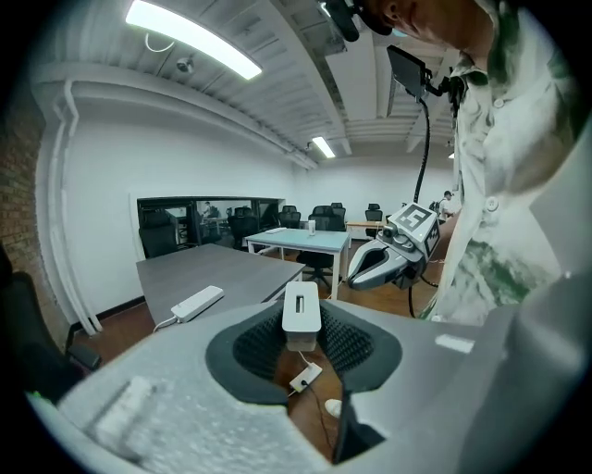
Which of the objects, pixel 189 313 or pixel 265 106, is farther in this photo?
pixel 265 106

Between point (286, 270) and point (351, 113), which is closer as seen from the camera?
point (286, 270)

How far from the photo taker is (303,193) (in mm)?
4300

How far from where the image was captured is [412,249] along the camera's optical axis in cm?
19.2

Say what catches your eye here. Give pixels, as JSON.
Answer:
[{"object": "white charger", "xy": [301, 311]}]

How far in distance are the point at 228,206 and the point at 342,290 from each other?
2477mm

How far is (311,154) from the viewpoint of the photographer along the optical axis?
3.825 m

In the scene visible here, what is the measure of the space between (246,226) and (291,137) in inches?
100.63

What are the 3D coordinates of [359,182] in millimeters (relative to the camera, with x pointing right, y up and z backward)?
(1720, 1412, -3541)

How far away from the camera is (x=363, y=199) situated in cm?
357.3

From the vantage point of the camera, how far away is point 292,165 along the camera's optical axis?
13.503 ft

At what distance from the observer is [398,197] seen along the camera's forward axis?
3155 millimetres

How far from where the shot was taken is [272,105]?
1838 mm

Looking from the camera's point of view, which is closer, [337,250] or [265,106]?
[337,250]

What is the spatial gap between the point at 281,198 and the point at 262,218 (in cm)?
80.0

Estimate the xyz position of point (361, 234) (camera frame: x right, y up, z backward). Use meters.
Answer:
(1.772, -0.019, -3.651)

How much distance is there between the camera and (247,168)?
2.602m

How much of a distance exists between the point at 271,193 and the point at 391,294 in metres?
3.199
